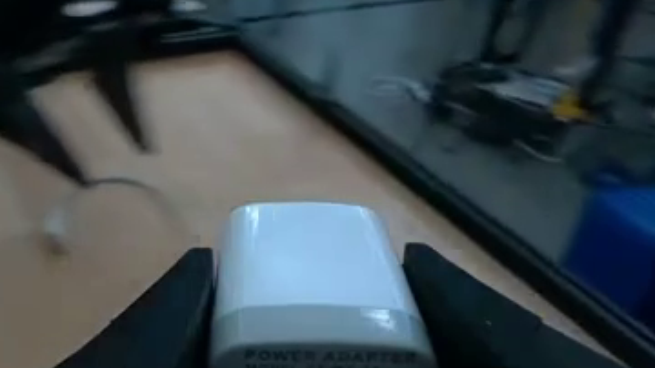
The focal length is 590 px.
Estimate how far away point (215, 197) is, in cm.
48.0
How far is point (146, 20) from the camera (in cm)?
38.8
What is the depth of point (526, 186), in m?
2.263
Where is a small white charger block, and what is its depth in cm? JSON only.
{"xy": [322, 363], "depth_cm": 7.6}
